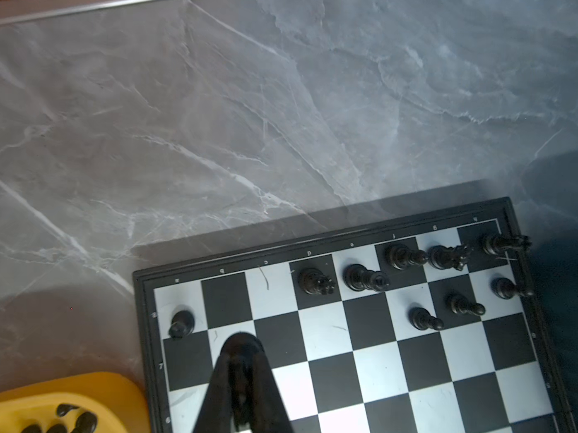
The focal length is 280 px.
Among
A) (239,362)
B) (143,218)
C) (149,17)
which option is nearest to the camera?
(239,362)

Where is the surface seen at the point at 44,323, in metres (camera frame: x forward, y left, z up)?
(0.201, 0.201, -0.083)

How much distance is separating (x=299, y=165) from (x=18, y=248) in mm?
253

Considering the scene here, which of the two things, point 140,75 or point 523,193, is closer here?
point 140,75

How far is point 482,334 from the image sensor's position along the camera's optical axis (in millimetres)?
249

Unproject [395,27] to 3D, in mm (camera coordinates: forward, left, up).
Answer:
(295, -103, 176)

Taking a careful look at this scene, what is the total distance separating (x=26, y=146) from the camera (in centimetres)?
21.3

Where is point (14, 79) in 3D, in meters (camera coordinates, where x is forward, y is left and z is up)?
(0.217, 0.253, 0.119)

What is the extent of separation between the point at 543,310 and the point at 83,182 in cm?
39.6

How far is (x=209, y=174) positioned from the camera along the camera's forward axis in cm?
24.2

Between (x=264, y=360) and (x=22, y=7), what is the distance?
0.38 meters

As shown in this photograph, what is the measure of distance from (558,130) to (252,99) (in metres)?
0.29

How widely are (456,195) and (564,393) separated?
158mm

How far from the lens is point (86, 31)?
0.23 metres

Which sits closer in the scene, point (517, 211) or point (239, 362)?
point (239, 362)

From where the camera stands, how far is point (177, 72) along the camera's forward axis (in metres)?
0.25

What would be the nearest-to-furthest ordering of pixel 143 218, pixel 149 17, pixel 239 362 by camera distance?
1. pixel 239 362
2. pixel 143 218
3. pixel 149 17

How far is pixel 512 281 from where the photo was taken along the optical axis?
0.849 ft

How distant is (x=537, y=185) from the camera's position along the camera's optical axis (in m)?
0.30

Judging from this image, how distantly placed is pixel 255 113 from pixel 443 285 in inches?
8.22

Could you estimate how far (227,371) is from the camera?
8.2 centimetres

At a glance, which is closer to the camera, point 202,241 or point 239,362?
point 239,362

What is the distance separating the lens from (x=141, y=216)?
0.23 m
